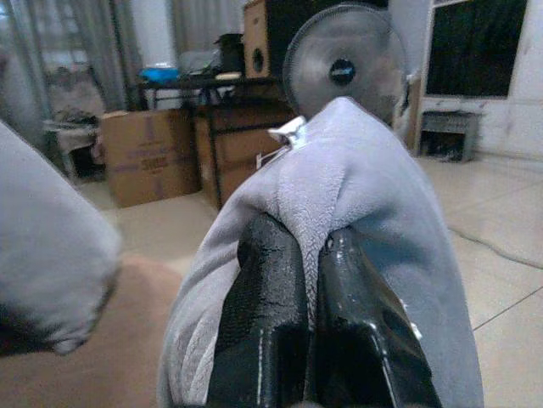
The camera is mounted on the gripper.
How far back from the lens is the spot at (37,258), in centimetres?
That's 40.8 cm.
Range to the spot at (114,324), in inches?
Depth: 18.4 in.
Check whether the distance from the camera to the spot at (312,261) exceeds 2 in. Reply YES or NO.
YES.
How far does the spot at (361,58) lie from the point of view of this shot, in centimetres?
It's roughly 125.3 cm from the lens.
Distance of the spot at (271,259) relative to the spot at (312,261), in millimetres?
Close to 8 mm.
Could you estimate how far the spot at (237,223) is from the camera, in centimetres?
The depth is 11.0 cm.
